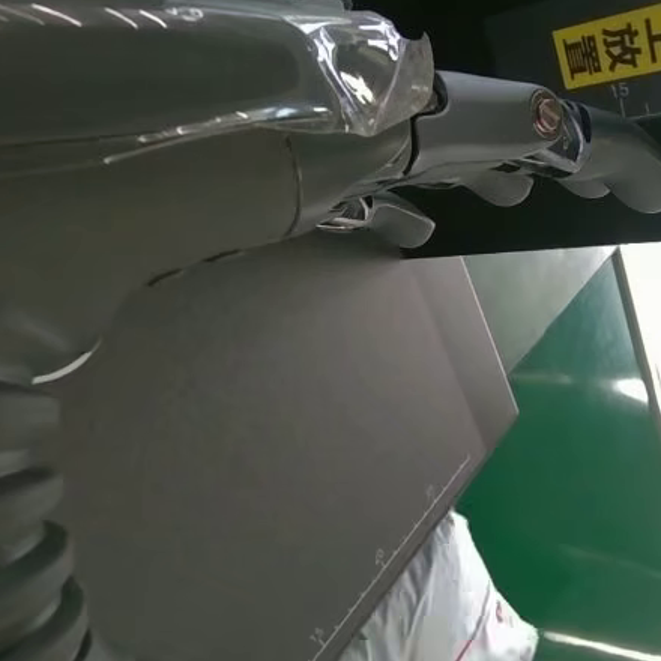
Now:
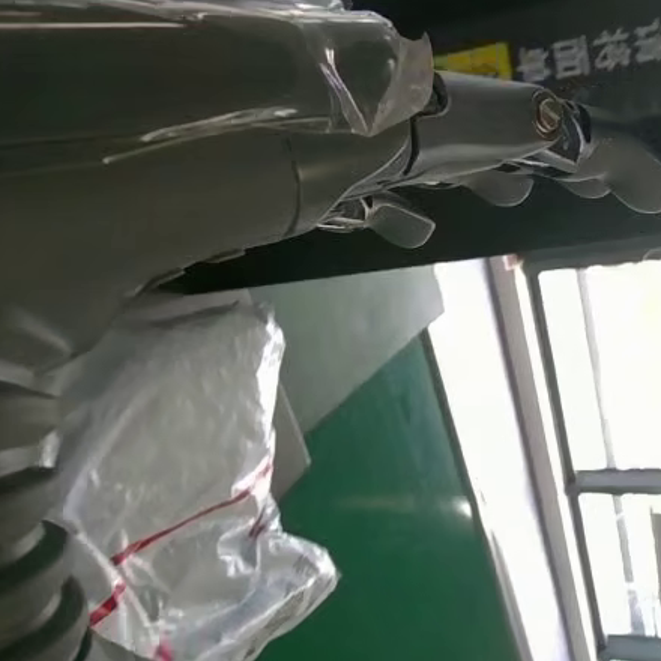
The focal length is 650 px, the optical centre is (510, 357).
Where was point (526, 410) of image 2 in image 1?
out of view
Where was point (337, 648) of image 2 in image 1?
[540, 576]
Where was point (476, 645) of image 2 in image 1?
[659, 555]
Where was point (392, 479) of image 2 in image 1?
[586, 406]
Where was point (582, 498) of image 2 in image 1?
out of view
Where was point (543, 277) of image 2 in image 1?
out of view
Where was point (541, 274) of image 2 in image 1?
out of view
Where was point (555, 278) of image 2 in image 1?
out of view
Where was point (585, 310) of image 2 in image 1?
out of view
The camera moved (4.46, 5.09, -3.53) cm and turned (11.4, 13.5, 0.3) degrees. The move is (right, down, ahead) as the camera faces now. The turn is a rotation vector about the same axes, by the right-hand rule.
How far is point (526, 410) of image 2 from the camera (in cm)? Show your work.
Same point in image 1: out of view, so can't triangulate
Depth ~ 275.9 cm
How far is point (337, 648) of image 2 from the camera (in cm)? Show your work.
Same point in image 1: (540, 576)
Lens distortion: small
Corrected for the turn = (540, 576) rotated by (-11.4, -13.5, -0.3) degrees = (382, 739)
Shift in y = 739 - 648 = 91 px
Pixels from centre = 739 - 357 = 382 px
Depth = (focal length * move down - pixels from centre * move ahead) / shift = (650 * 5.09 - 382 * (-3.53)) / 91 = (3308.5 - (-1348.46)) / 91 = 4656.96 / 91 = 51.2 cm
